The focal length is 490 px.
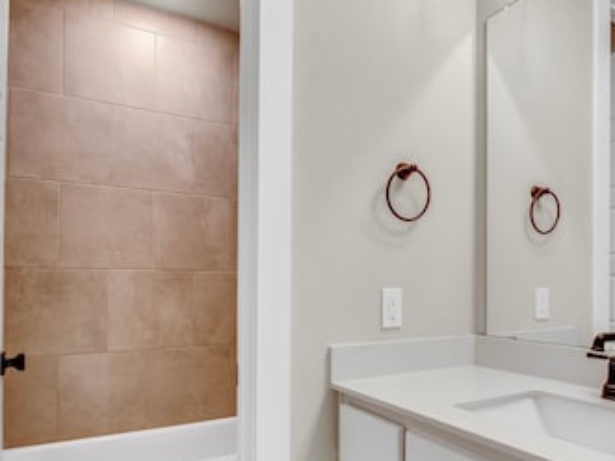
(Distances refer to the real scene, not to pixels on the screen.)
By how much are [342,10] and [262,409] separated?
3.69 feet

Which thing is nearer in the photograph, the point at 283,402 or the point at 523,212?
the point at 283,402

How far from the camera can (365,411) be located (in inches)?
48.2

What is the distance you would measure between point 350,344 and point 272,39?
0.84 m

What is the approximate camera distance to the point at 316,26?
1432mm

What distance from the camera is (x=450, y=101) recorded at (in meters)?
1.63

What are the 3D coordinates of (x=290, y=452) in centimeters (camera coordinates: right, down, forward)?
(-4, 60, 129)

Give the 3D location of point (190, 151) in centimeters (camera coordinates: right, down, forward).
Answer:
(-63, -42, 296)

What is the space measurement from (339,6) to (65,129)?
175 cm

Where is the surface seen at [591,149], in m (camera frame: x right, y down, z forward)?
(0.82, -0.23, 1.35)

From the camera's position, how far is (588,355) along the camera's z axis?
121 centimetres

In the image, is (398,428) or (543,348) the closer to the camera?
(398,428)

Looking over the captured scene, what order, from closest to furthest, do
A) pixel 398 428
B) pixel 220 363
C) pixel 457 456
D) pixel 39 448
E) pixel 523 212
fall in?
pixel 457 456, pixel 398 428, pixel 523 212, pixel 39 448, pixel 220 363

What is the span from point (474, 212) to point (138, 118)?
1955 mm

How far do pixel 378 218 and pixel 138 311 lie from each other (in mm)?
1767

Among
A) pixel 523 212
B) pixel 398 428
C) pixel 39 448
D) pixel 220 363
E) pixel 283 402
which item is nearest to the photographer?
pixel 398 428

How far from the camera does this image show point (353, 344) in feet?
4.53

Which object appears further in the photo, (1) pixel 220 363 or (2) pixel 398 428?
(1) pixel 220 363

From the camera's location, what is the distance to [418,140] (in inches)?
61.2

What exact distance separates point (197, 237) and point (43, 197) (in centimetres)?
75

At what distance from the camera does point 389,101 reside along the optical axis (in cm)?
151

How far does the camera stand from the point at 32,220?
2589 mm

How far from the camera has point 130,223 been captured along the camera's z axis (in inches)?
110
